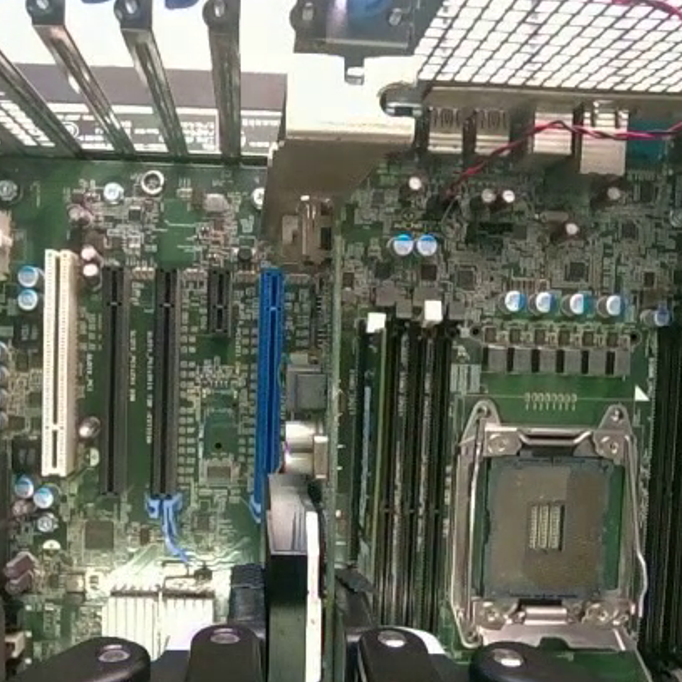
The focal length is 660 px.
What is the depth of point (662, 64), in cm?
20.3
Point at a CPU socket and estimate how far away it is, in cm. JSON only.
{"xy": [547, 562], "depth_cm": 27.0}
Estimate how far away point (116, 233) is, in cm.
26.0
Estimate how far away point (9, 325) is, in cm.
25.8
